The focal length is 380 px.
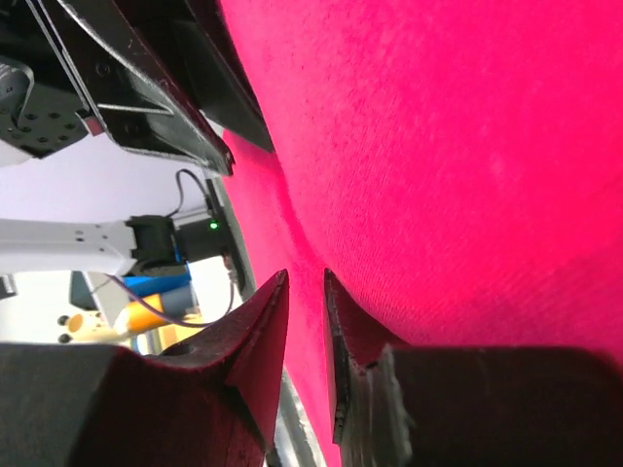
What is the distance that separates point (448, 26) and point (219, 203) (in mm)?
561

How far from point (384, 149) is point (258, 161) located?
0.413 feet

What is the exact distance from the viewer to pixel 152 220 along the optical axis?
55.0cm

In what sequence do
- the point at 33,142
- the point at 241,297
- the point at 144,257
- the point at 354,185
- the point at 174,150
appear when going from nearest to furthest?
the point at 354,185 < the point at 174,150 < the point at 33,142 < the point at 144,257 < the point at 241,297

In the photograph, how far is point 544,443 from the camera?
2.9 centimetres

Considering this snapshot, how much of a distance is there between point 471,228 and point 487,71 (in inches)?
1.20

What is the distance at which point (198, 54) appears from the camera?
17.0cm

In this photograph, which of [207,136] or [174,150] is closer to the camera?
[207,136]

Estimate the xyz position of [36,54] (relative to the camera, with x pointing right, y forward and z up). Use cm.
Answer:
(-18.3, 24.5, 11.4)

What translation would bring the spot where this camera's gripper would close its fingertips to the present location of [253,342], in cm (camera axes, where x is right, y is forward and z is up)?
(-1.0, -6.2, -0.7)

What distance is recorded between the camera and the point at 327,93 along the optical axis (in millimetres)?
117

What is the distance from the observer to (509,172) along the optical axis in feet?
0.224

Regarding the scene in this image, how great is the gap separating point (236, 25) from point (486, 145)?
0.419ft

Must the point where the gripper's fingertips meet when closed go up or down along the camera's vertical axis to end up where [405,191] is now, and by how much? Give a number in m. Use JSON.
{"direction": "up", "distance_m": 0.029}

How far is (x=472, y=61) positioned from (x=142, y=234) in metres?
0.534

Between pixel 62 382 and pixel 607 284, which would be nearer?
pixel 62 382

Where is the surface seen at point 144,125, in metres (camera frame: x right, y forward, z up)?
(-0.088, 0.190, 0.053)

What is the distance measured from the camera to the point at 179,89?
6.11 inches

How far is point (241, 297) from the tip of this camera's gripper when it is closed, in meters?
0.452

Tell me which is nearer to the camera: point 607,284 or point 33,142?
point 607,284

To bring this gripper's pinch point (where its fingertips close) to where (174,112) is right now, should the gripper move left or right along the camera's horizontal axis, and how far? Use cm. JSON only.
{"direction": "left", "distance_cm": 5.6}

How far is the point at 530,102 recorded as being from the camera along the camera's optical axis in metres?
0.062

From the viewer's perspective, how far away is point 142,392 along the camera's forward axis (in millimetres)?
43

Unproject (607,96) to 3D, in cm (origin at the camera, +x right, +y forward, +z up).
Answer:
(4.0, 5.2, 1.8)

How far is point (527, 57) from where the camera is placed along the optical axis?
61 millimetres

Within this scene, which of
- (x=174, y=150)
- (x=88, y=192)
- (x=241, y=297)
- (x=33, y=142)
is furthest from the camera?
(x=88, y=192)

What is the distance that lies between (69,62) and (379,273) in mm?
168
